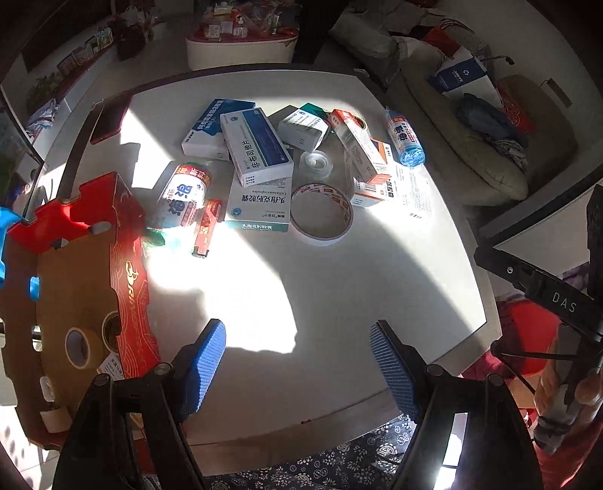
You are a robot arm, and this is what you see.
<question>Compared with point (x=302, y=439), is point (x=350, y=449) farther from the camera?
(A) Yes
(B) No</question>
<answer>(A)</answer>
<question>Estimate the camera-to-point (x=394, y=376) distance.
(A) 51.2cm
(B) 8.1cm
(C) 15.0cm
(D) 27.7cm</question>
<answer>(B)</answer>
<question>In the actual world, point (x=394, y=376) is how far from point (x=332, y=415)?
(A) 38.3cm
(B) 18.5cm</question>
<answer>(B)</answer>
